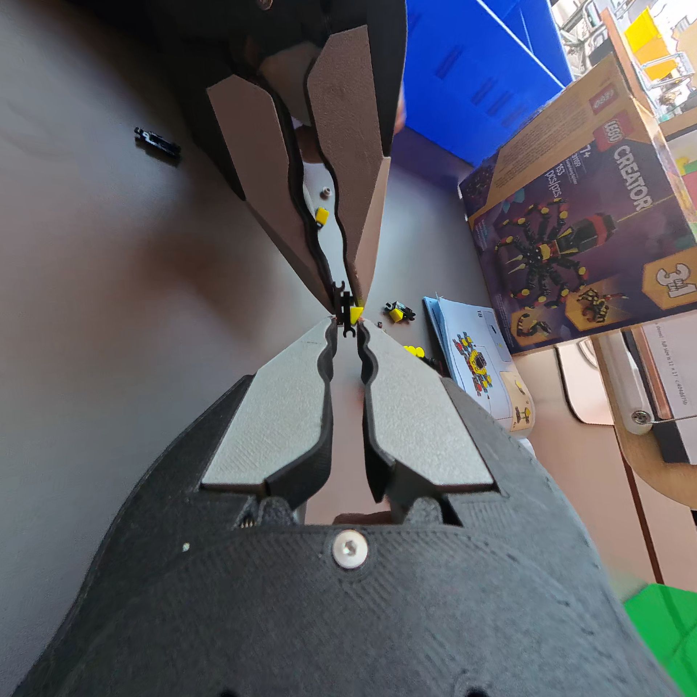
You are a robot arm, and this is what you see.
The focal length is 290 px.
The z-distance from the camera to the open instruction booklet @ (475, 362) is 246 mm.
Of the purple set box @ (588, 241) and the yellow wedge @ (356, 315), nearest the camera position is the yellow wedge.
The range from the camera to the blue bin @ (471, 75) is 259 mm.
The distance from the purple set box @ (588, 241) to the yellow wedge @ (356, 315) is 218 mm.
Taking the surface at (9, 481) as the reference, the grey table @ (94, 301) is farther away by 27 mm.
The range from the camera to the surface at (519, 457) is 70 mm.
